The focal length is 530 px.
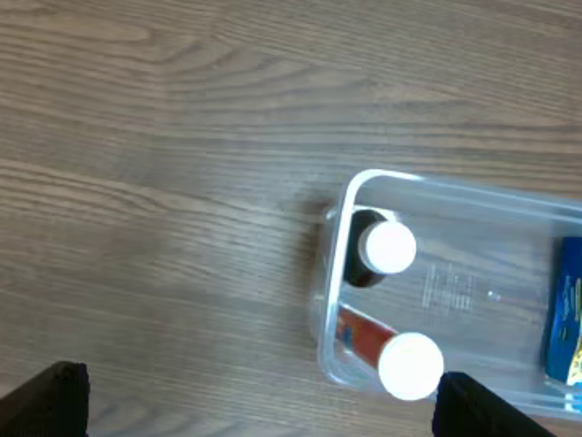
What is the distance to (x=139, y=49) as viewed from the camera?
0.398m

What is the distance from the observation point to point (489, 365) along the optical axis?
430 millimetres

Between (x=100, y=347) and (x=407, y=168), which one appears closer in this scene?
(x=100, y=347)

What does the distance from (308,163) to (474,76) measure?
0.161 m

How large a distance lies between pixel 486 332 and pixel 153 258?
0.885 feet

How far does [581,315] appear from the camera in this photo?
0.400m

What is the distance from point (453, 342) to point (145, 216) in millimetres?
261

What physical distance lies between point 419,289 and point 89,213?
0.263 meters

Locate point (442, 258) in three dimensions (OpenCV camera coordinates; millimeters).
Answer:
(121, 32, 428)

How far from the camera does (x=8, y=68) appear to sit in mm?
380

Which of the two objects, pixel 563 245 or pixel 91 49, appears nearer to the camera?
pixel 91 49

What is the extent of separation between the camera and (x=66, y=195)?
382 mm

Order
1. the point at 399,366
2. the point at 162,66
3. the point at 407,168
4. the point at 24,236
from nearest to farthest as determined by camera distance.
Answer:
the point at 399,366
the point at 24,236
the point at 162,66
the point at 407,168

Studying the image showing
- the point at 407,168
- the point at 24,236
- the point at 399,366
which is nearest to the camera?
the point at 399,366

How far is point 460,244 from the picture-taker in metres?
0.432

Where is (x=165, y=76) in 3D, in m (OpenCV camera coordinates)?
(-0.098, -0.110, 0.400)

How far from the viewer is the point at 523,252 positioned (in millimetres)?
441

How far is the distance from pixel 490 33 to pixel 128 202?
1.087 feet

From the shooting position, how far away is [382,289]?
41.9cm

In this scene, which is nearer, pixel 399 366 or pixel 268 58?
pixel 399 366

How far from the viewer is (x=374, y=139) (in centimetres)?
42.5

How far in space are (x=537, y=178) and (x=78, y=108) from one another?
37.5 cm

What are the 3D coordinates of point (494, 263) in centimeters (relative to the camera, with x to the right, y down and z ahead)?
(16.4, 3.6, 43.6)
